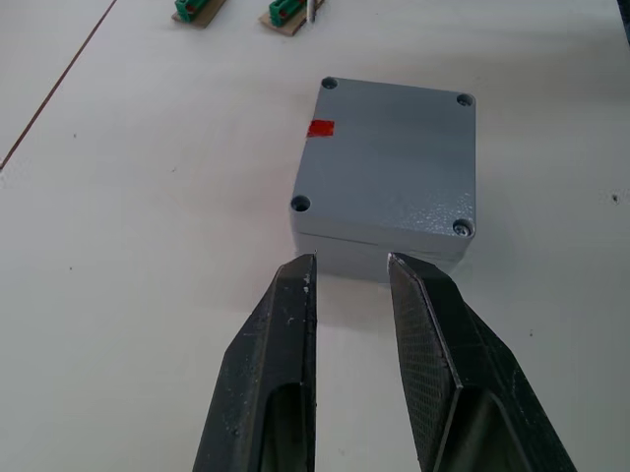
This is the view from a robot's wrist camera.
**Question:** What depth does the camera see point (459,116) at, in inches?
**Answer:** 6.8

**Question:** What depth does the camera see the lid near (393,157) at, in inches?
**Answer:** 6.5

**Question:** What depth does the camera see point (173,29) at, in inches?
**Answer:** 11.7

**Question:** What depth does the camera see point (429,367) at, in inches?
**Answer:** 2.6

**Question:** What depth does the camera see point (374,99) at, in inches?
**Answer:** 7.1

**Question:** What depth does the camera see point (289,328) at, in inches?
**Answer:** 2.6

